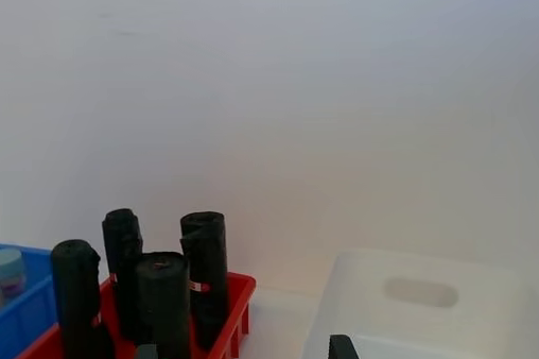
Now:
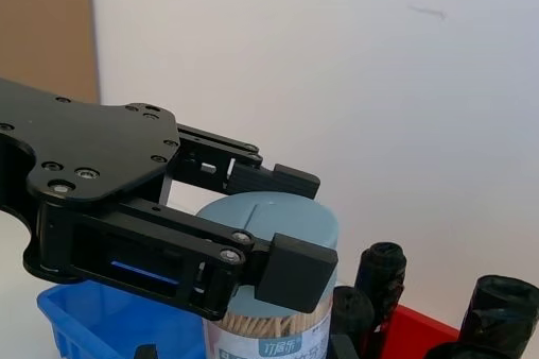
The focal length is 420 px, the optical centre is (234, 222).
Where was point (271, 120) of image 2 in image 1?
[37, 139]
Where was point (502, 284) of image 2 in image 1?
[197, 216]
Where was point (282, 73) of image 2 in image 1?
[35, 96]
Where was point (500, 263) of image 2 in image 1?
[232, 214]
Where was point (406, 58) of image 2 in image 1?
[125, 71]
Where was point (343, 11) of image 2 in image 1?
[69, 39]
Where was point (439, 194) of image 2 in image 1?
[178, 172]
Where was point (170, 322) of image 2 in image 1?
out of view
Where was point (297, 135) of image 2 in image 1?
[62, 147]
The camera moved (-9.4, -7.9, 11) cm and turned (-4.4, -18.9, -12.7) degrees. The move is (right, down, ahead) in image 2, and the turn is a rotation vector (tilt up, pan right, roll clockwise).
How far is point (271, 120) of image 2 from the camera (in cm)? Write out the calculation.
In image 1: (37, 139)
Lens distortion: small
Corrected for the turn = (37, 139) rotated by (4.4, 18.9, 12.7) degrees = (209, 89)
Shift in x = 209 - 271 = -62 px
Pixels from centre = 209 - 234 = -25 px
Depth = (focal length * move right - pixels from centre * move ahead) / shift = (420 * (-9.4) - (-25) * 11) / (-62) = (-3948 - (-275)) / (-62) = -3673 / (-62) = 59.2 cm
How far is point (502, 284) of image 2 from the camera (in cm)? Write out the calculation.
In image 1: (197, 216)
Lens distortion: small
Corrected for the turn = (197, 216) rotated by (4.4, 18.9, 12.7) degrees = (343, 191)
Shift in x = 343 - 502 = -159 px
Pixels from centre = 343 - 234 = 109 px
Depth = (focal length * move right - pixels from centre * move ahead) / shift = (420 * (-9.4) - 109 * 11) / (-159) = (-3948 - 1199) / (-159) = -5147 / (-159) = 32.4 cm
